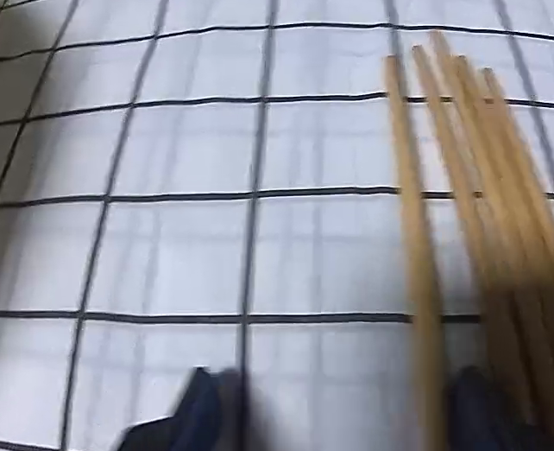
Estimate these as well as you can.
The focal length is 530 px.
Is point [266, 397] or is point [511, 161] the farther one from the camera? Point [511, 161].
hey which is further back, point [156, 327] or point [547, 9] Point [547, 9].
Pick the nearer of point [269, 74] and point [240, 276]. Point [240, 276].
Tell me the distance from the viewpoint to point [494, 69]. About 17.6 cm.
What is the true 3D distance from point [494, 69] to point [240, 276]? About 11.8 cm.
